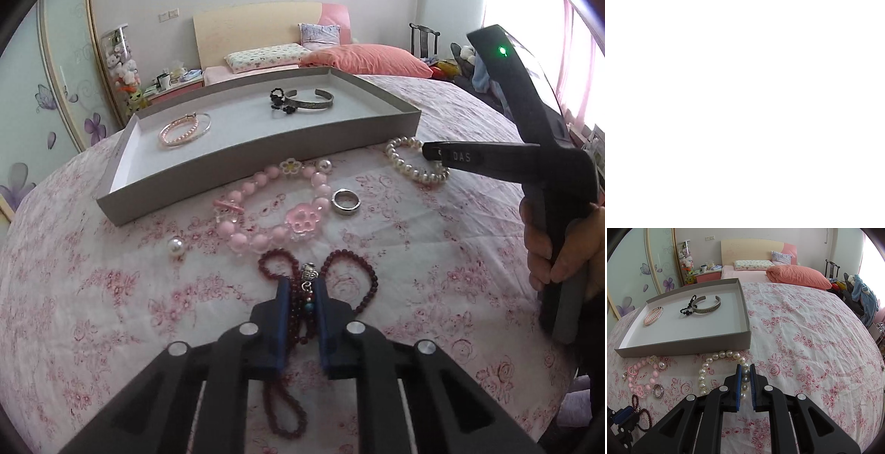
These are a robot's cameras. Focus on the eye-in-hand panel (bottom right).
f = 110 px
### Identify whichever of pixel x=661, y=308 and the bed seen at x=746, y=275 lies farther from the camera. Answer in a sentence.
Between pixel x=661, y=308 and the bed seen at x=746, y=275, the one lying at greater depth is the bed seen at x=746, y=275.

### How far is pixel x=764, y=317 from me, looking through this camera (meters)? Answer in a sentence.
From the lens, pixel x=764, y=317 is about 0.195 meters away.

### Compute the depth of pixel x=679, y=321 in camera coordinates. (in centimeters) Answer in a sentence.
Pixel x=679, y=321 appears at a camera distance of 19.0 centimeters.

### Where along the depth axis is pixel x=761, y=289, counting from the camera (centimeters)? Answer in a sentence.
Relative to the camera, pixel x=761, y=289 sits at a depth of 27.8 centimeters.

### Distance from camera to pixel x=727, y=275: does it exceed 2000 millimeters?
No

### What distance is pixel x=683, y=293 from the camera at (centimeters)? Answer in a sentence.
The estimated depth of pixel x=683, y=293 from the camera is 24.9 centimeters.

